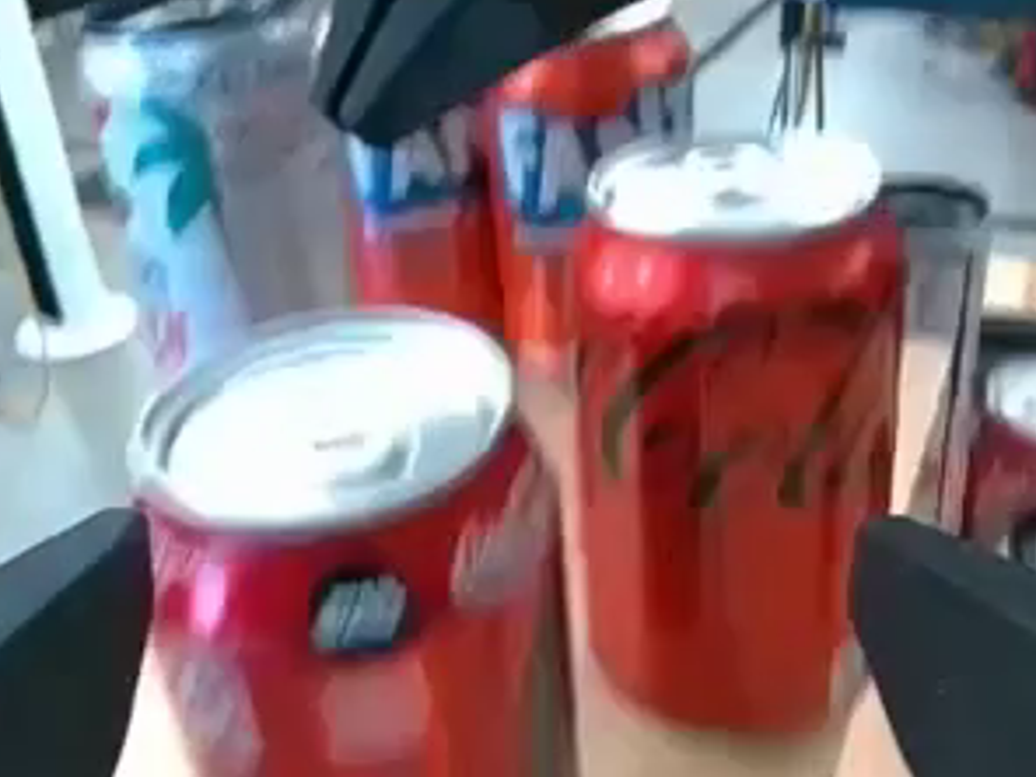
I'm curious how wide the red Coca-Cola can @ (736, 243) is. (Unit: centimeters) 5.9 cm
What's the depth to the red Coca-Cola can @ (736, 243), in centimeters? 19.7 cm
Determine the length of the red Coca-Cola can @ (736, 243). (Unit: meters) 0.123 m
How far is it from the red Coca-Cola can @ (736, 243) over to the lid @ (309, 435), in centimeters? 8.6 cm
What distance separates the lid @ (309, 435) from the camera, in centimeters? 15.9 cm
